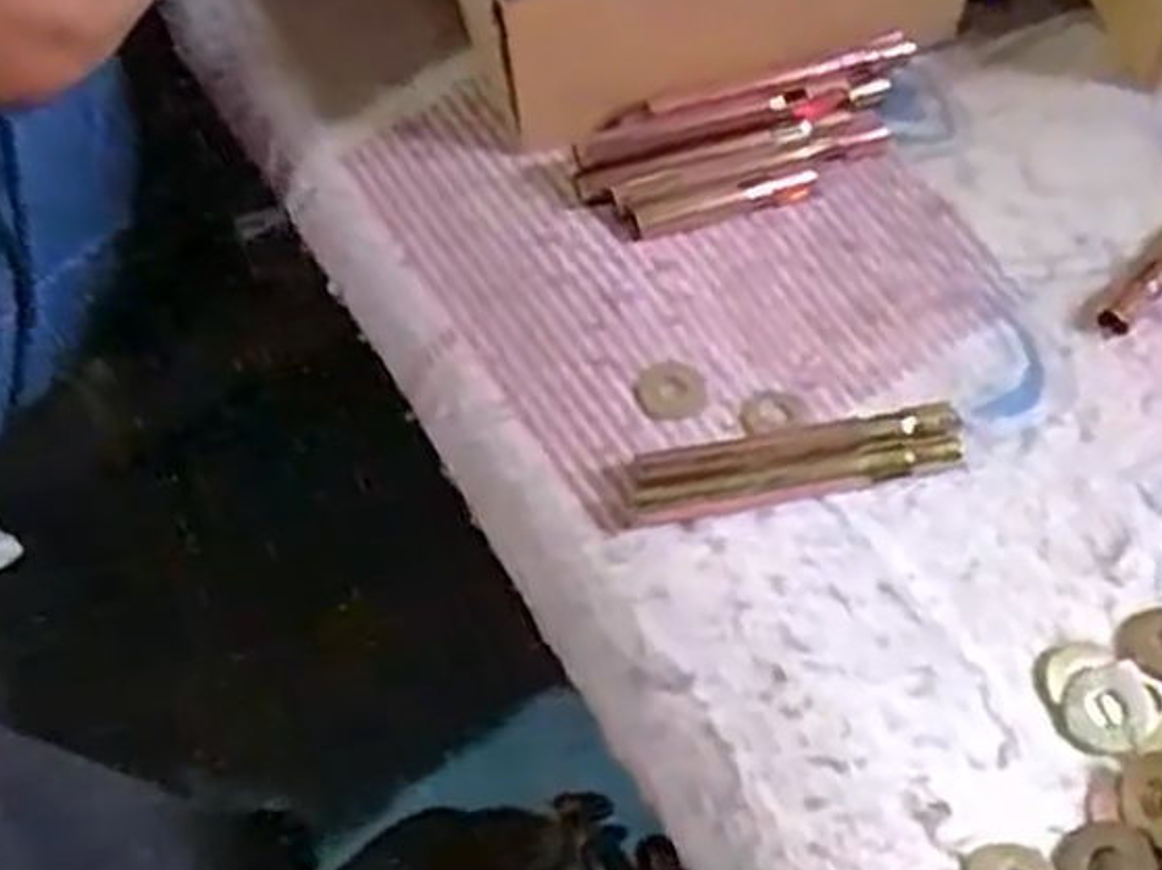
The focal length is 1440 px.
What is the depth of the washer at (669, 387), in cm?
47.1
